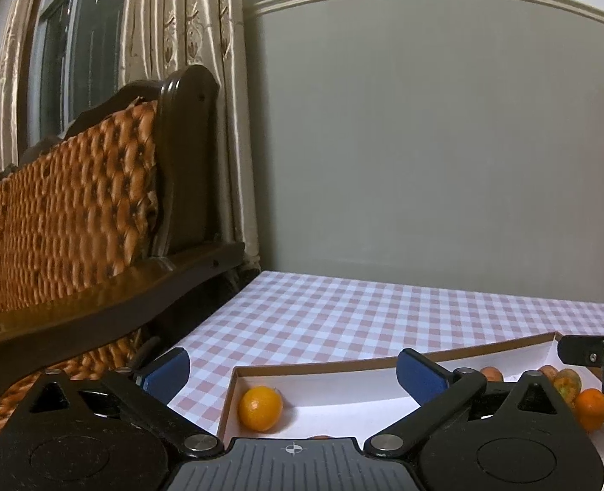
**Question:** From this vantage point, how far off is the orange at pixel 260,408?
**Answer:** It's about 22 cm away.

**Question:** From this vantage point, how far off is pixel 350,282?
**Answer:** It's about 53 cm away.

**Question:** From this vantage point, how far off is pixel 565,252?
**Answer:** It's about 42 cm away.

